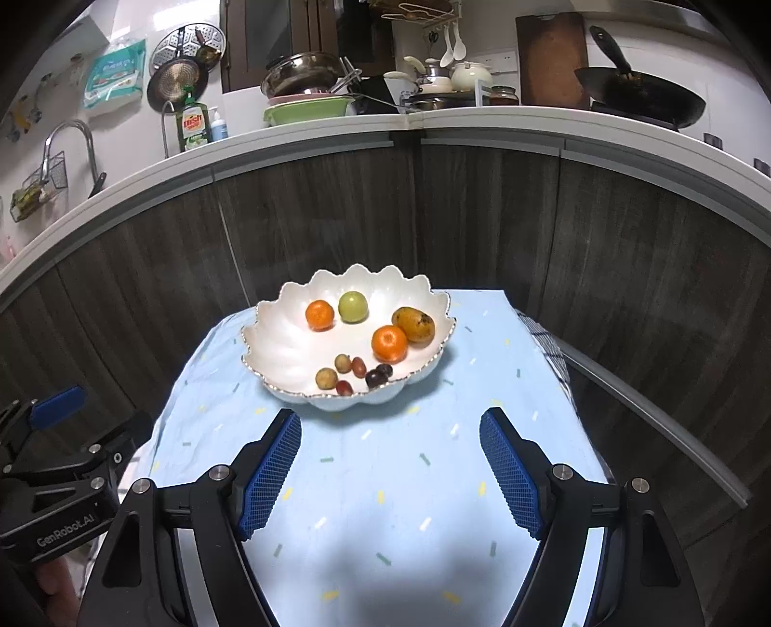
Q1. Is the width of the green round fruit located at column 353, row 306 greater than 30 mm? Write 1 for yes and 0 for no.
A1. 1

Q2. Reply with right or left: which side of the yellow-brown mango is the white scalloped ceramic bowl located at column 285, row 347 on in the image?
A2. left

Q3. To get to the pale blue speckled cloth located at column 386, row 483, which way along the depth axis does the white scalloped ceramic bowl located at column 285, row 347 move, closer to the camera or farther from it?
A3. closer

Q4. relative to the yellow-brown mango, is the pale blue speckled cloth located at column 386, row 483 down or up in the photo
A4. down

